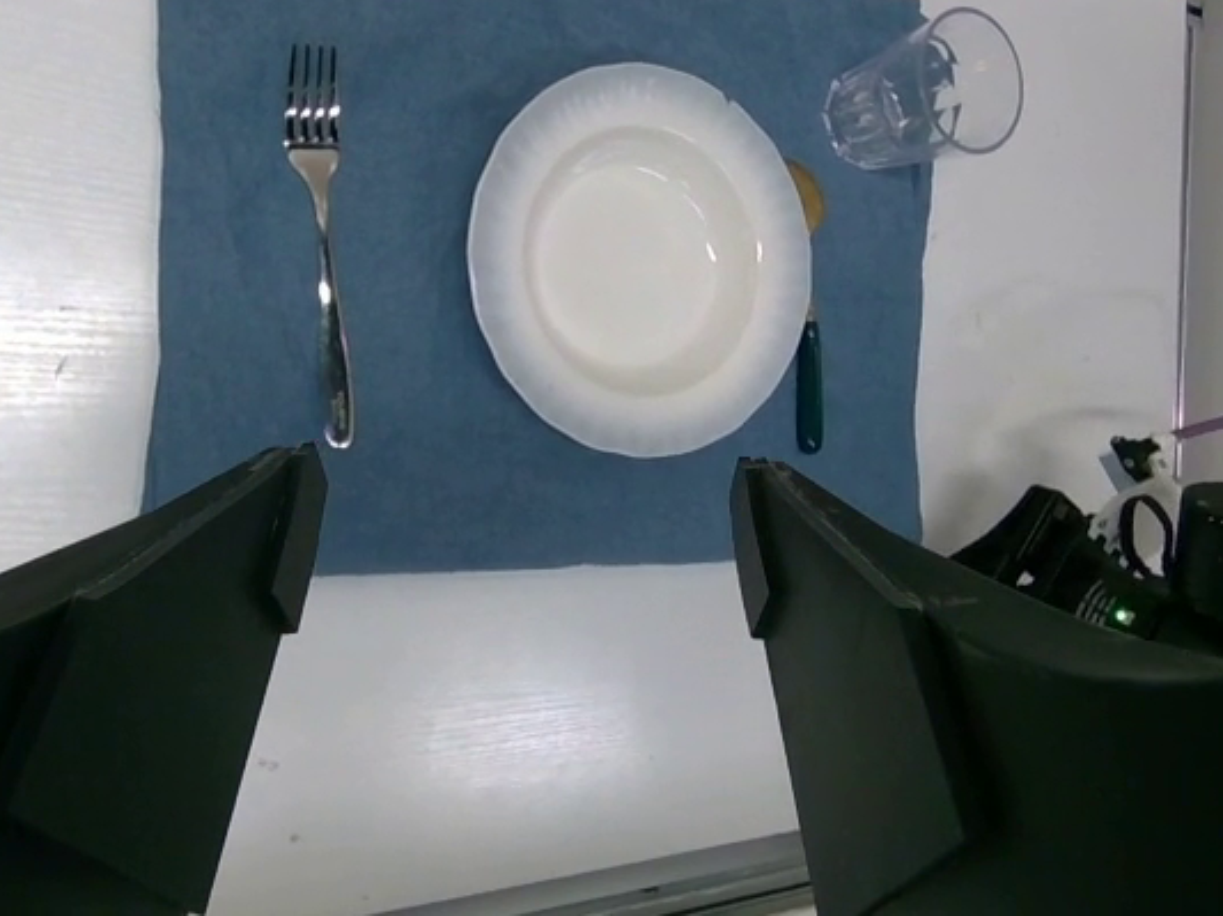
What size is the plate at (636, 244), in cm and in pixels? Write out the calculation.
True span ≈ 20.6 cm
Edges: (639, 65), (639, 455)
Span in the image = 455 − 65 = 390 px
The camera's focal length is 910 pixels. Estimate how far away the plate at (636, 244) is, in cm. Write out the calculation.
Distance from the camera = focal length × true span / span in the image = 910 × 20.6 / 390 = 48.1 cm
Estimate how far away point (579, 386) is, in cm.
47.1
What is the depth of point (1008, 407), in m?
0.653
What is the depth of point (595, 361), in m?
0.494
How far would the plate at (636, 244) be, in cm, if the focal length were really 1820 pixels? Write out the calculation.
Distance from the camera = focal length × true span / span in the image = 1820 × 20.6 / 390 = 96.1 cm
